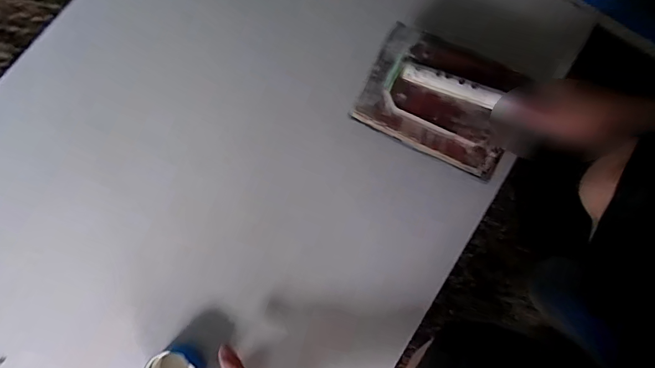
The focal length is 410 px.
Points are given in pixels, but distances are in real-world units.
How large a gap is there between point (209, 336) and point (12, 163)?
436 millimetres

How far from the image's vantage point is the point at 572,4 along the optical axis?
74.1 cm

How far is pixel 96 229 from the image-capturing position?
73.8 cm

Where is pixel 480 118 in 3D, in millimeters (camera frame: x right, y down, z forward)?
(206, -89, 559)

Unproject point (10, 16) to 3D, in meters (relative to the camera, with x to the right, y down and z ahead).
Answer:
(-0.519, -0.273, 0.676)

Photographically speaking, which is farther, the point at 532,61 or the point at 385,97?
the point at 532,61

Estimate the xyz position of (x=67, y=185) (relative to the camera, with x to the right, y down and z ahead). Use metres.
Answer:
(-0.454, 0.003, 0.721)

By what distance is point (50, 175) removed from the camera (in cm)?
70.5

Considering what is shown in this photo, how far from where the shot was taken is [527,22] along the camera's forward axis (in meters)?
0.745

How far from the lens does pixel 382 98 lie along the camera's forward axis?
0.577m

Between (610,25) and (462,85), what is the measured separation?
420mm

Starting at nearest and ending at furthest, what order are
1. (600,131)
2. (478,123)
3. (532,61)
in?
(600,131), (478,123), (532,61)

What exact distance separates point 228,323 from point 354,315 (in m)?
0.183

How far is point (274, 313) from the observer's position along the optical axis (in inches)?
23.20

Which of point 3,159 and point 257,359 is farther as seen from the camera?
point 3,159

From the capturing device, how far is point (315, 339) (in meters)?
0.591

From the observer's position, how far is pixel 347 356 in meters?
0.592

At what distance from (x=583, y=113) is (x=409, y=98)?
20.9cm

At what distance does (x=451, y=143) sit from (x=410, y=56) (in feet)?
0.438

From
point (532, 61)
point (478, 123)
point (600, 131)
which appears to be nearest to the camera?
point (600, 131)

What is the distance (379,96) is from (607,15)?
49.2 cm

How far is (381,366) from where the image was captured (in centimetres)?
59.1

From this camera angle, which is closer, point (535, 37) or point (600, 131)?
point (600, 131)
